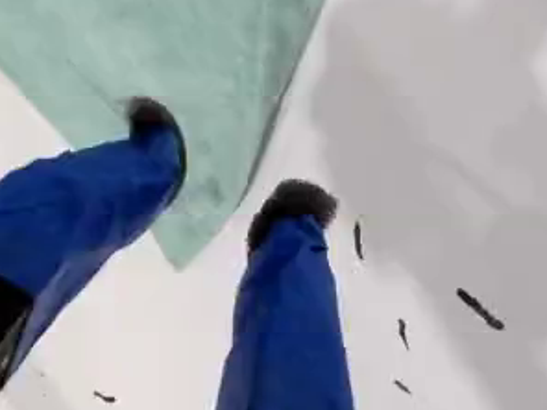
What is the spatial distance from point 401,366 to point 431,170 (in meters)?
0.06

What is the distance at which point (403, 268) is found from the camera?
237 millimetres

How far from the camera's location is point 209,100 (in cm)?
25.2

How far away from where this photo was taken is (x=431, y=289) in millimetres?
235

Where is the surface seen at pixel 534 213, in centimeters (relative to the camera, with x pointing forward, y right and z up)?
(21.6, 6.2, -0.2)

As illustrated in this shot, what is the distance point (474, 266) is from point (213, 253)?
7.8 centimetres

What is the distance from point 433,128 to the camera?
0.22m

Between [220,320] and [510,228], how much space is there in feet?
0.31

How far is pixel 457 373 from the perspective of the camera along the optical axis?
237 mm

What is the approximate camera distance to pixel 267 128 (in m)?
0.24

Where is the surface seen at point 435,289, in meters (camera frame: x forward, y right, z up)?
(0.234, 0.042, -0.022)

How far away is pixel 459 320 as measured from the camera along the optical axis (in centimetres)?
23.3

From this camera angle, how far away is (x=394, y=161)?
0.23 m

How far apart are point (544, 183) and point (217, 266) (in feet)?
0.32

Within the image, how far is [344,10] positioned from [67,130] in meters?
0.10

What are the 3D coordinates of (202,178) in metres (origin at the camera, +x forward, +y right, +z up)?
(0.260, -0.020, 0.008)

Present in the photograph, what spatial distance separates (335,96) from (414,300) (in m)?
0.06

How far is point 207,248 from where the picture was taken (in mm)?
265
